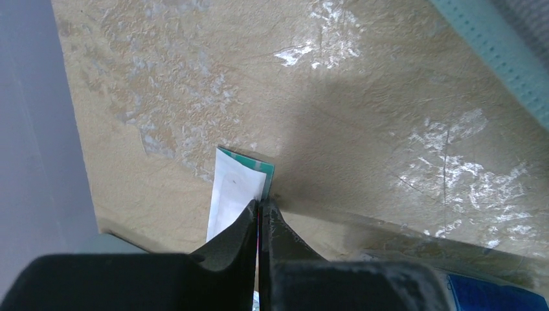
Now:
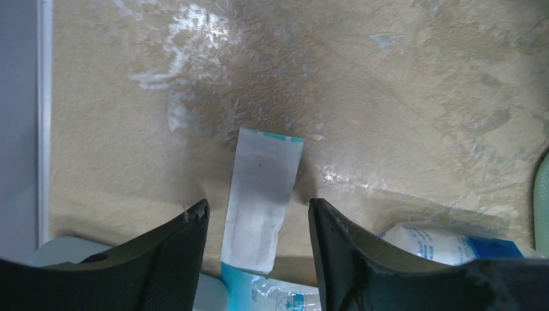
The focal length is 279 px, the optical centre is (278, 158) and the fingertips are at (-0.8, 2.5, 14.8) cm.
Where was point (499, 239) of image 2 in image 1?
[524, 289]
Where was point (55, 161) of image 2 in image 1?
[90, 179]
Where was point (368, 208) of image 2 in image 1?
[330, 230]
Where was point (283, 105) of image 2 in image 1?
[217, 129]
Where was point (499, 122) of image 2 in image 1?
[472, 127]
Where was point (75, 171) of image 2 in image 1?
[101, 186]
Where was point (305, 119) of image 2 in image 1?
[239, 139]
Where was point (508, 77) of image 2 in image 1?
[464, 69]
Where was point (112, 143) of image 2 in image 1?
[115, 165]
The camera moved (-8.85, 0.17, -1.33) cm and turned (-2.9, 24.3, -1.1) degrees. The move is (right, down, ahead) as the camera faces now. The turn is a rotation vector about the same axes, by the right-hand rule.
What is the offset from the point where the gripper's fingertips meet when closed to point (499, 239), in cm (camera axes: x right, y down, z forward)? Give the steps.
In image 1: (524, 289)
Lens distortion: small
With the camera's turn undone = (524, 289) rotated by (2.9, -24.3, 1.1) degrees = (360, 249)
Shift in x = 360 - 499 = -139 px
Pixels from centre = 360 - 278 = 82 px
Depth = (focal length · move right - pixels from centre · move ahead) / shift = (279 · (-8.85) - 82 · (-1.33)) / (-139) = (-2469.15 - (-109.06)) / (-139) = -2360.09 / (-139) = 17.0 cm
Right of the camera ≈ 13.7 cm
Down from the camera ≈ 5.0 cm
From the fingertips = (right, down, depth) - fingertips = (13.7, 5.0, 17.0) - (-0.8, 2.5, 14.8) = (14.5, 2.5, 2.2) cm
Between the fingers? no
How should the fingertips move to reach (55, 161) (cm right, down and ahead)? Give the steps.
In image 1: (90, 179)
Lens distortion: small
With the camera's turn undone = (90, 179) rotated by (2.9, -24.3, 1.1) degrees = (-172, 165)
Shift in x = -172 - 55 = -227 px
Pixels from centre = -172 - 278 = -450 px
Depth = (focal length · move right - pixels from centre · move ahead) / shift = (279 · (-8.85) - (-450) · (-1.33)) / (-227) = (-2469.15 - 598.5) / (-227) = -3067.65 / (-227) = 13.5 cm
Right of the camera ≈ -11.0 cm
Down from the camera ≈ 0.2 cm
From the fingertips = (right, down, depth) - fingertips = (-11.0, 0.2, 13.5) - (-0.8, 2.5, 14.8) = (-10.2, -2.3, -1.3) cm
Between the fingers? no
